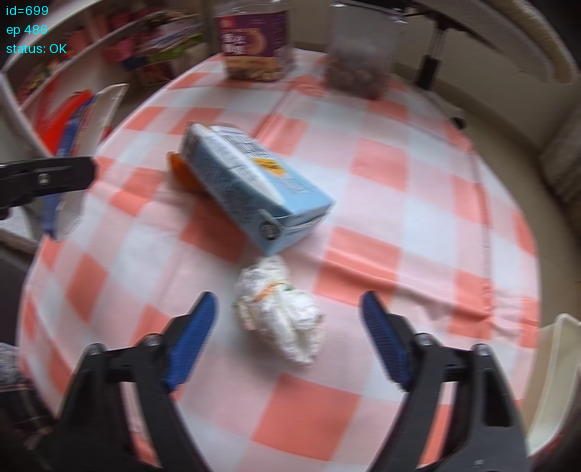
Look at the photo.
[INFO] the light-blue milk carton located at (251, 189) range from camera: 120 millimeters
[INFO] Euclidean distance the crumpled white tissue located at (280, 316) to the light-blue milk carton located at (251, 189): 68 millimeters
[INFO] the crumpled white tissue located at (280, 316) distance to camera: 104 millimeters
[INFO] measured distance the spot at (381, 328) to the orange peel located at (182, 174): 185 millimeters
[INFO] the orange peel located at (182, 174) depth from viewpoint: 173 millimeters
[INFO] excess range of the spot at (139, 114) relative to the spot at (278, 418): 150 millimeters
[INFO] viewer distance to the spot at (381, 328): 87 millimeters
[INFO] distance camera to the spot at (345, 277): 151 millimeters
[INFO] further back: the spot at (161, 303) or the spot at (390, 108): the spot at (390, 108)
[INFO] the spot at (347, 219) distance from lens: 170 millimeters
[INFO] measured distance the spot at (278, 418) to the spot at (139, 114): 422 millimeters
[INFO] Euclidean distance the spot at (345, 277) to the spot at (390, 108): 239 millimeters
